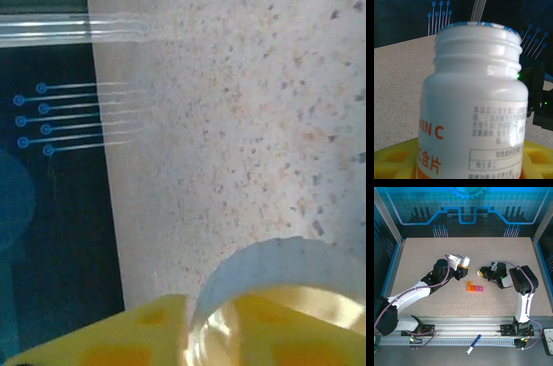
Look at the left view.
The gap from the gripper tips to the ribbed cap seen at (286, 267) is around 20mm.
